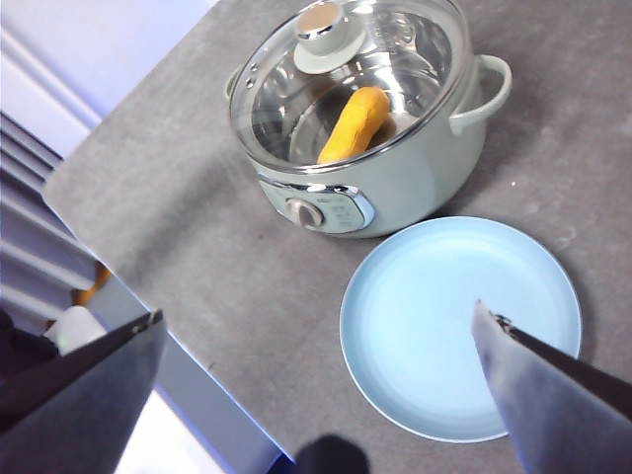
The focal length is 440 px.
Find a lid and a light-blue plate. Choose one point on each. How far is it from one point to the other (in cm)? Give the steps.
Lid: at (405, 48), depth ≈ 47.9 cm
Light-blue plate: at (411, 357), depth ≈ 40.0 cm
Gap in the image plane ≈ 31.0 cm
Depth gap = 47.9 - 40.0 = 7.9 cm
Total distance = √(gap in the image plane² + depth gap²) = √(31.0² + 7.9²) = 32.0 cm
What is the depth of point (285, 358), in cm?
45.1
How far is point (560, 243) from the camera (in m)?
0.407
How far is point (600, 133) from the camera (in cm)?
44.5
